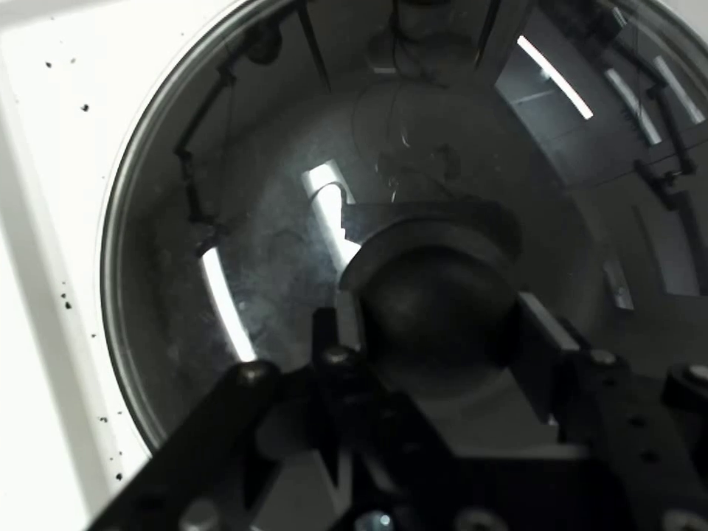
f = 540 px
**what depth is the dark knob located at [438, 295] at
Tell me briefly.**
I'd say 15.3 cm.

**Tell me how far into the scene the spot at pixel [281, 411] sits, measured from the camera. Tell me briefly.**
Its depth is about 11.3 cm.

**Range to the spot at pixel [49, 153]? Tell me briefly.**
Estimated at 33.4 cm.

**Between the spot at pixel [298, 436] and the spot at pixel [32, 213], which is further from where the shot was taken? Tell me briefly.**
The spot at pixel [32, 213], I'd say.

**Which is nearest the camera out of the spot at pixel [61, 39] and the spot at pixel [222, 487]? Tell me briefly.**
The spot at pixel [222, 487] is in front.

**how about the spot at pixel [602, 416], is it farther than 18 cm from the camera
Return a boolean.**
False

